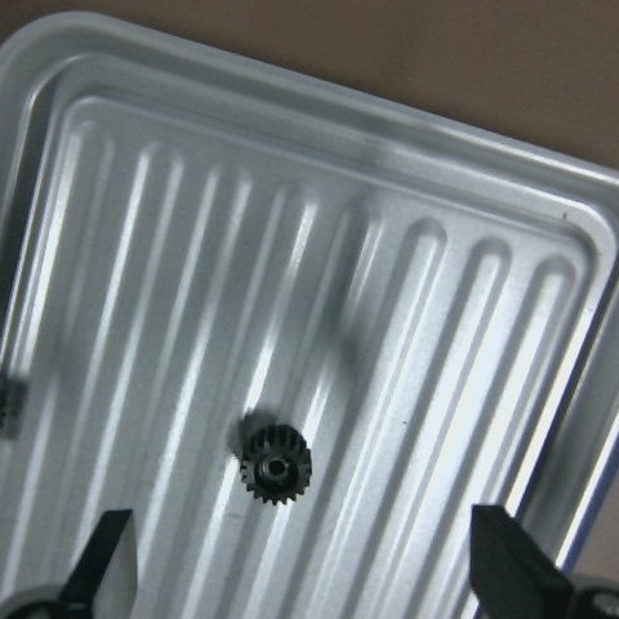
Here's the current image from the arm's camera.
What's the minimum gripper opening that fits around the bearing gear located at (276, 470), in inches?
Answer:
Around 0.8 inches across.
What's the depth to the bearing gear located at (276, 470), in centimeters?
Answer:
It's roughly 18.2 centimeters from the lens.
